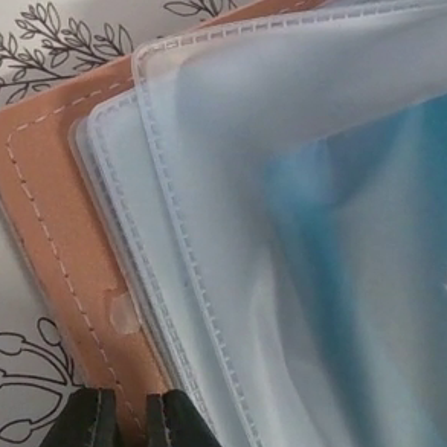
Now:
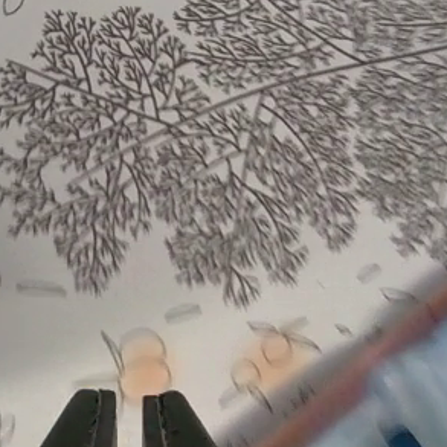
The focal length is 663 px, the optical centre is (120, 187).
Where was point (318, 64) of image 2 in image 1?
out of view
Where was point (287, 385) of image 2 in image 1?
out of view
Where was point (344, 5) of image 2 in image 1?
out of view
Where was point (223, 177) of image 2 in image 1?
out of view
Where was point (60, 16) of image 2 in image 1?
out of view
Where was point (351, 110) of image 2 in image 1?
out of view
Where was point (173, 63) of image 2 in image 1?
out of view
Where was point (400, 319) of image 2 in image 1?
out of view
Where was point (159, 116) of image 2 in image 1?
out of view
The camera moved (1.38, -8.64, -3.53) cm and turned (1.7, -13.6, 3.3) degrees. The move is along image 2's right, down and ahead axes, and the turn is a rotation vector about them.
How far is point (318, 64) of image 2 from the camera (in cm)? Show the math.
Match in image 1: out of view, so can't triangulate
Depth ≈ 15.3 cm
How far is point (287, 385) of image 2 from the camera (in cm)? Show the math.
Match in image 1: out of view, so can't triangulate
Depth ≈ 14.4 cm
